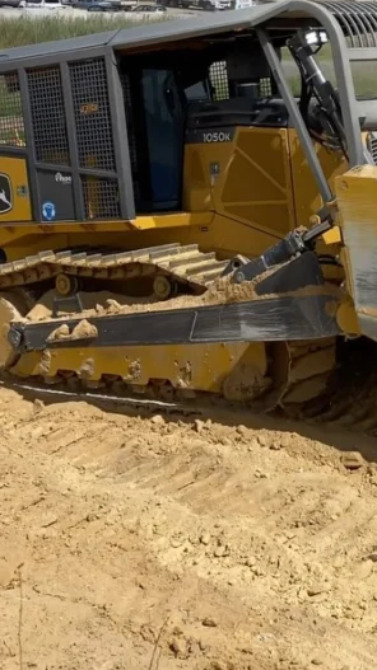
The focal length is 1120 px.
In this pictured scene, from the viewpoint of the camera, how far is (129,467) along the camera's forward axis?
618 centimetres

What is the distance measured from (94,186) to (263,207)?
3.61 ft

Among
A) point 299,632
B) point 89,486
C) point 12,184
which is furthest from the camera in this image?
point 12,184

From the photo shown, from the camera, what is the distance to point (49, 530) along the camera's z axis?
550cm

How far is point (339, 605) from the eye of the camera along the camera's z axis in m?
4.55

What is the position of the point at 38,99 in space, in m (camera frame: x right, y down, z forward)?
(-0.98, -1.54, 7.27)

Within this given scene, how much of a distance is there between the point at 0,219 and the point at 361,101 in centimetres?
282

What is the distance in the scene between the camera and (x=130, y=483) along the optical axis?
5.97m

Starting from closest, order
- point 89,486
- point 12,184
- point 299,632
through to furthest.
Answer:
1. point 299,632
2. point 89,486
3. point 12,184

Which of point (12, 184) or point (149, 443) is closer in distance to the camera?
point (149, 443)

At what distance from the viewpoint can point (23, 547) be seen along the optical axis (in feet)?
17.6

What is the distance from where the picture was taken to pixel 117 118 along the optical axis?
6800 millimetres

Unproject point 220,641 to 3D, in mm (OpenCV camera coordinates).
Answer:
(126, 1146, 4377)

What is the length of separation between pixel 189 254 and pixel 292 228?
2.19 feet

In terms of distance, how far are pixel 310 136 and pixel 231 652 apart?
10.1ft

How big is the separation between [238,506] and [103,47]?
2.97 metres

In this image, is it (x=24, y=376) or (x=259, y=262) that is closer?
(x=259, y=262)

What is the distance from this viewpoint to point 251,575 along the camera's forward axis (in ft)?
15.9

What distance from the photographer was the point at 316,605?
15.0 feet

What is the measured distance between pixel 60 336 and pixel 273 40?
89.4 inches

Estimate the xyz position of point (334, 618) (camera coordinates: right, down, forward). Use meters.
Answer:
(0.57, 1.09, 4.47)

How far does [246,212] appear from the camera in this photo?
6.83m
